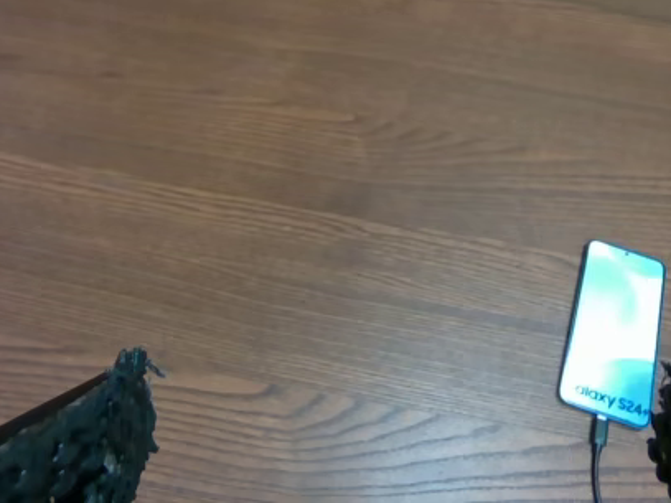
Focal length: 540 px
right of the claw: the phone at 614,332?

yes

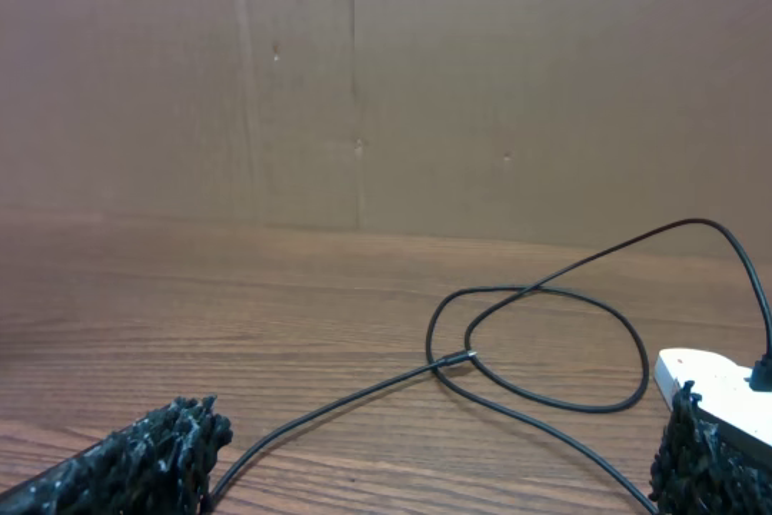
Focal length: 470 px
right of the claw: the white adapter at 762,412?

yes

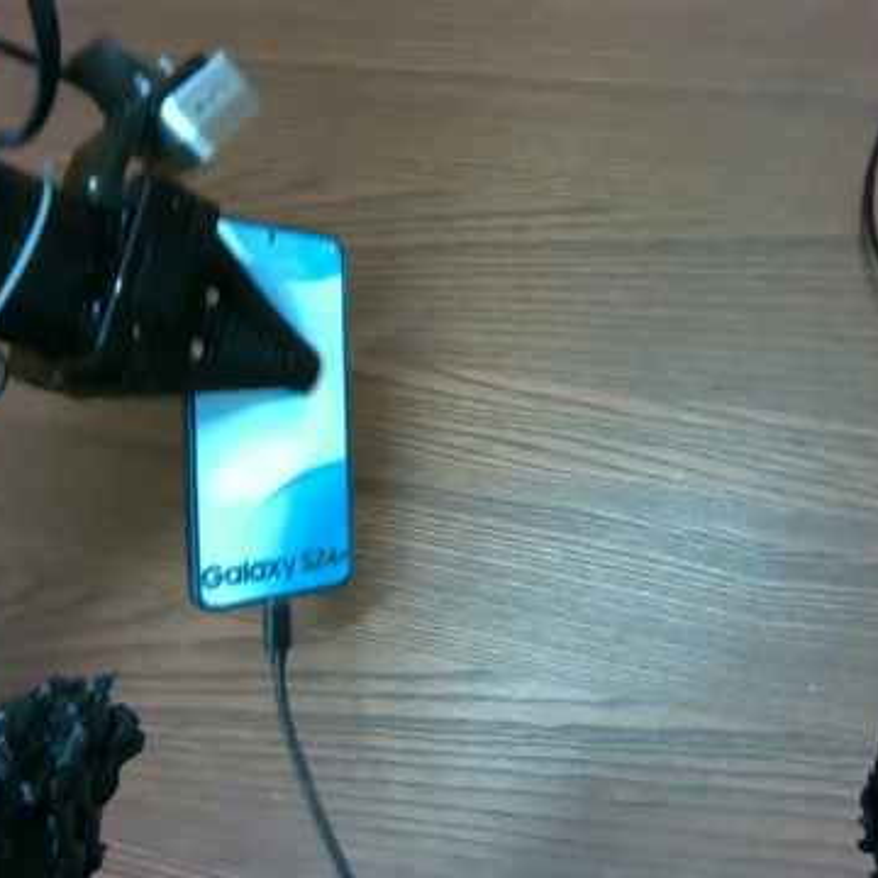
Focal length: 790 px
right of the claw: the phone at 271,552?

no

